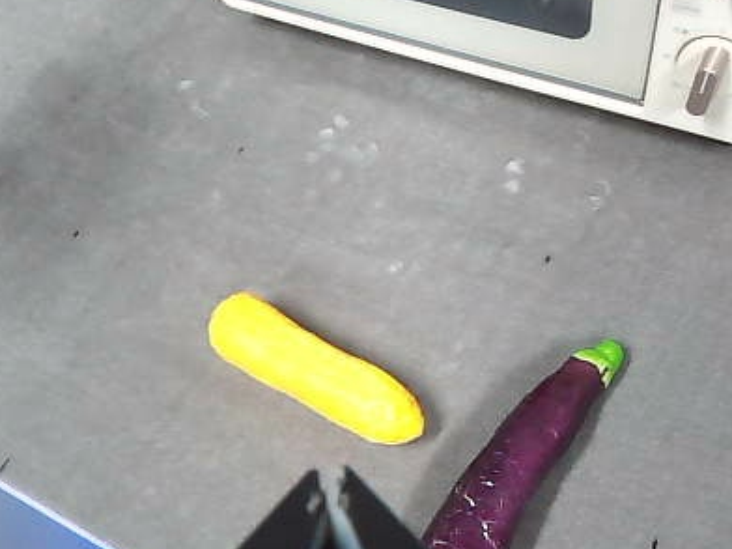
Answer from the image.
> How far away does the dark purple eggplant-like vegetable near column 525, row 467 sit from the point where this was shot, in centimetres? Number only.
38.7
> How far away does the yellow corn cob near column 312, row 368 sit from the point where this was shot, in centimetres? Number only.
42.9
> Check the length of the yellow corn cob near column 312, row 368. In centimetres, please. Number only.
13.0
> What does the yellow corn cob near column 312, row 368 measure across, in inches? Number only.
1.3
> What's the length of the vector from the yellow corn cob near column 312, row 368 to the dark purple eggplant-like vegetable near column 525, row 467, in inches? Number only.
4.5
